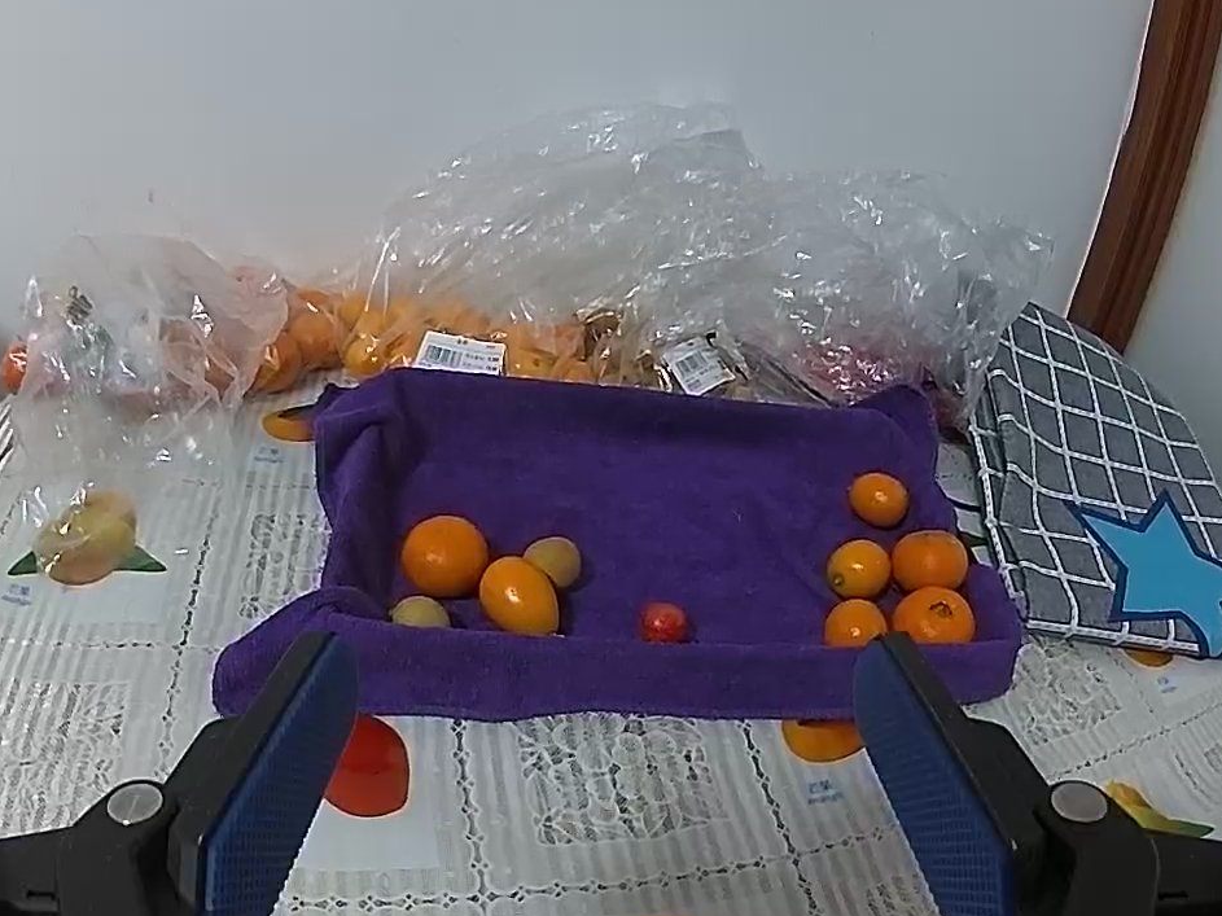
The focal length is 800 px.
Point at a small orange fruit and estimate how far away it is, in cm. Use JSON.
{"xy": [442, 552], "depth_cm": 35.8}
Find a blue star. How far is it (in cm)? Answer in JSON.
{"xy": [1163, 575], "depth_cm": 43.0}
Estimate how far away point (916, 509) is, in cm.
45.6
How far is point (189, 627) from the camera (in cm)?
32.4
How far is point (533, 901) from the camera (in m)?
0.252
